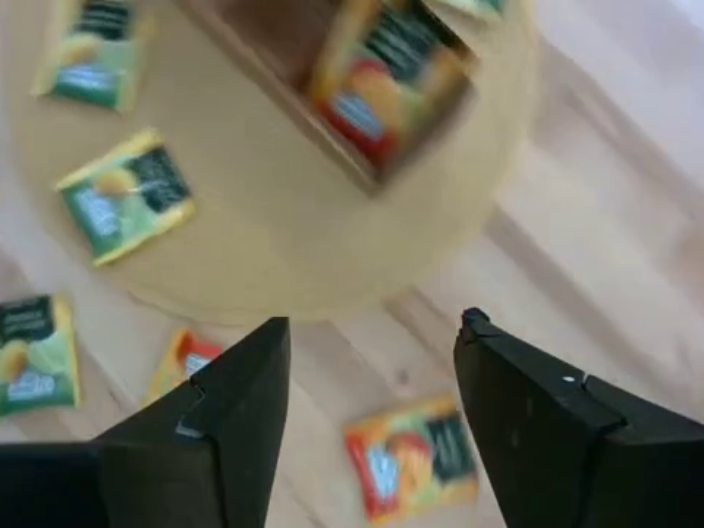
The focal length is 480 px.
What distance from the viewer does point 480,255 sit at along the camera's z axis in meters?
0.31

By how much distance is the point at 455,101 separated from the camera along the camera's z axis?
255 millimetres

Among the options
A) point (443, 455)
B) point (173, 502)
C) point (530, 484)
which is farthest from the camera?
point (443, 455)

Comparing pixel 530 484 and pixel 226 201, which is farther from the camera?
pixel 226 201

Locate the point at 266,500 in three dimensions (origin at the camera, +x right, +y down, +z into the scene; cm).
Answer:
(-1.5, 4.2, 8.5)

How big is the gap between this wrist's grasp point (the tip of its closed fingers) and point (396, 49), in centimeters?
19.6

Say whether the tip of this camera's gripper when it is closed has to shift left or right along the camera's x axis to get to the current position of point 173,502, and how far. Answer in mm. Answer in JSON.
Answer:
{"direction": "left", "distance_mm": 25}

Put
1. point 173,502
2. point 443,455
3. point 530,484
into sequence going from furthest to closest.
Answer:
point 443,455 → point 530,484 → point 173,502

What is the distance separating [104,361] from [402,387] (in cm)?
19.9

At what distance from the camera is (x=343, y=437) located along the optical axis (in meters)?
0.31

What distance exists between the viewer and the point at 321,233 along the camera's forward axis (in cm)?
31.3

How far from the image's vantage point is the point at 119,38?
0.32 metres

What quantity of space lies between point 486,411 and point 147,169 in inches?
11.48

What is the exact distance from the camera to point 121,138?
320 millimetres

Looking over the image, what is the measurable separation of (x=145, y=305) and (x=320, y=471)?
158mm

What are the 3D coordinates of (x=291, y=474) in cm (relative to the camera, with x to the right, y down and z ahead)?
(-3.9, 13.6, 30.8)

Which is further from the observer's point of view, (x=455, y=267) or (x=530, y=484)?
(x=455, y=267)

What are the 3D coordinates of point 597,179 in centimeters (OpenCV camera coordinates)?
(15.9, -5.5, 31.2)

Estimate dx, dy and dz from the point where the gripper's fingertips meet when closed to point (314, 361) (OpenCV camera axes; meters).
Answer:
(-0.031, 0.046, 0.202)

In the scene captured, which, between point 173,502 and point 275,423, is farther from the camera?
point 275,423

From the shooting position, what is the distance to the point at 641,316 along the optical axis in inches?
12.07

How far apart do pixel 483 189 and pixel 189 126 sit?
0.656 feet

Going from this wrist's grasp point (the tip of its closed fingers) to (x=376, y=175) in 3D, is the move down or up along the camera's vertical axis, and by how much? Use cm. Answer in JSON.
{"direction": "up", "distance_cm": 7.4}

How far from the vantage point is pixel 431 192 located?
312mm

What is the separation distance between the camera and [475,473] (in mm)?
303

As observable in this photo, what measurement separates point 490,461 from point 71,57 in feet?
1.20

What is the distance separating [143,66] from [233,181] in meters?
0.10
